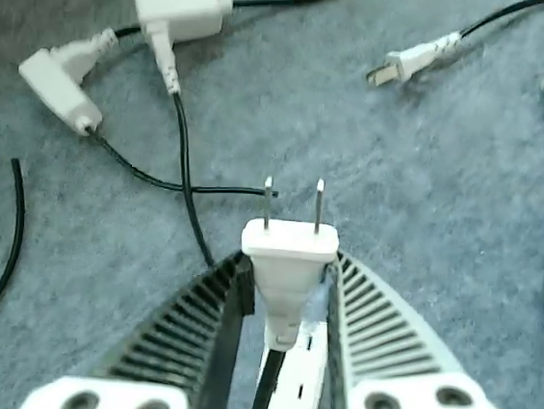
How do point (145, 70) and the white two-prong plug at (288, 248) compare, which is closer to the camera?
a) the white two-prong plug at (288, 248) b) point (145, 70)
a

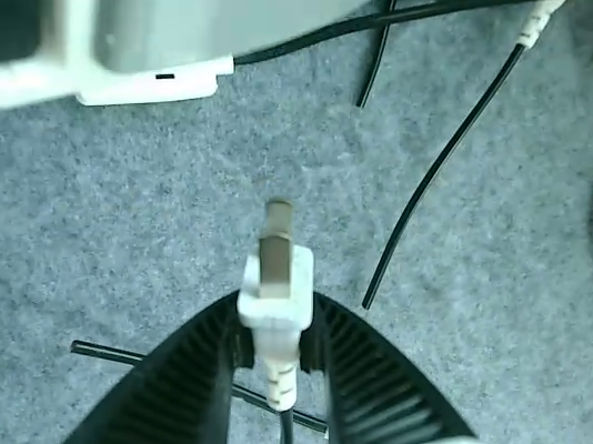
How do the white two-prong plug at (275, 284) and point (143, 443) compare, which is closer to the camera?
a) the white two-prong plug at (275, 284) b) point (143, 443)
b

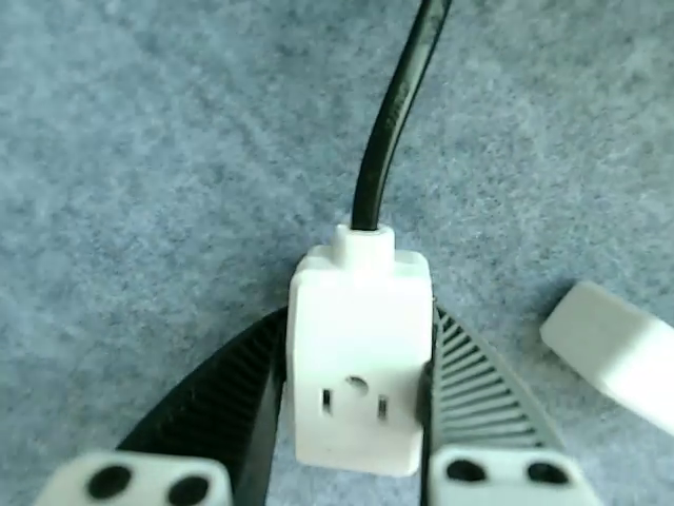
How do point (259, 419) and point (316, 98) compare, which is closer to the camera?
a) point (259, 419) b) point (316, 98)
a

